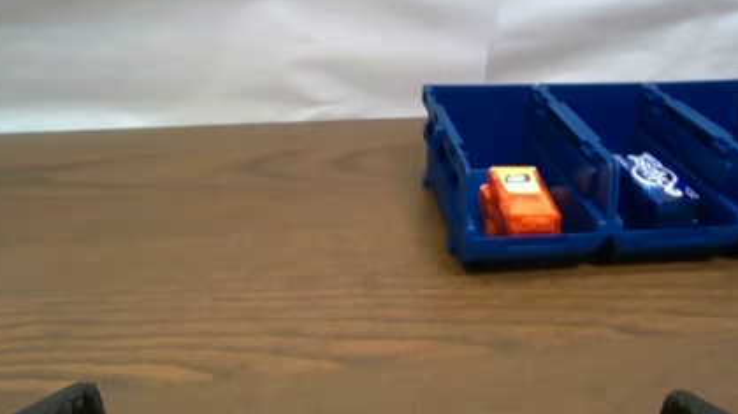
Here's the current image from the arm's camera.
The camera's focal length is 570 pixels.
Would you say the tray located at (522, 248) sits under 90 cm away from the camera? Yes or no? Yes
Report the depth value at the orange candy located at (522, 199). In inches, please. Approximately 15.6 in
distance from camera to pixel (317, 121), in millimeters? Approximately 614 mm
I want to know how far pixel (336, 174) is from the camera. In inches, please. Approximately 20.3 in
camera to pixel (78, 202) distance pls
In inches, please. Approximately 18.5 in
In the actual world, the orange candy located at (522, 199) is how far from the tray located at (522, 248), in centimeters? Approximately 3.9 cm
